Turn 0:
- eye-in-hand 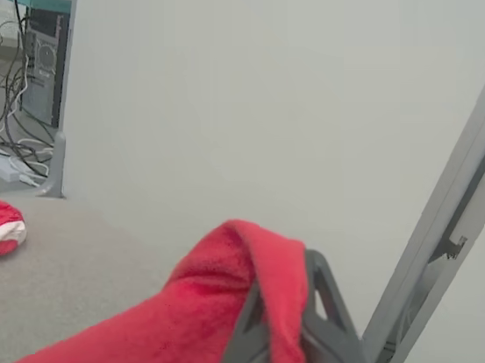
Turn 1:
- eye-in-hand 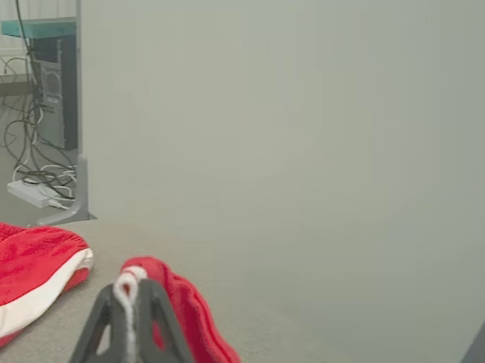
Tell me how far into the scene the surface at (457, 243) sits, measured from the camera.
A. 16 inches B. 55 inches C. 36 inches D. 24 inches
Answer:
D
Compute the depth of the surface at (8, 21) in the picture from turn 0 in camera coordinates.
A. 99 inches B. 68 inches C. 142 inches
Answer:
A
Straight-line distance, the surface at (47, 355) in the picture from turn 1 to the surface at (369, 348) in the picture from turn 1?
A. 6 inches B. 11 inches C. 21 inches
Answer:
C
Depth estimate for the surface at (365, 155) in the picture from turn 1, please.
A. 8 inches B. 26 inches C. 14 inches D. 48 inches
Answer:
B
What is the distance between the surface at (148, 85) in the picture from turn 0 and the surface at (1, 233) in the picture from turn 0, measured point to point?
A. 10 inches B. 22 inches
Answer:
B
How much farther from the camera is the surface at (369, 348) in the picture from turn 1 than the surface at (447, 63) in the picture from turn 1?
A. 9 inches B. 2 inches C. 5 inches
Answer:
C
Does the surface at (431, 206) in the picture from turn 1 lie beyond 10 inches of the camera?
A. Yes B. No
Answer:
A
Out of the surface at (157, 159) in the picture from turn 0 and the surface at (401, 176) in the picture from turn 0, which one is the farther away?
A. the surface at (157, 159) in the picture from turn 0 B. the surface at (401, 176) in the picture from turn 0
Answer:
A
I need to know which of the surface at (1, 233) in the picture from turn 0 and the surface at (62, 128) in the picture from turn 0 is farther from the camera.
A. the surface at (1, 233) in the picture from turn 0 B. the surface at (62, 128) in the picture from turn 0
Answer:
B
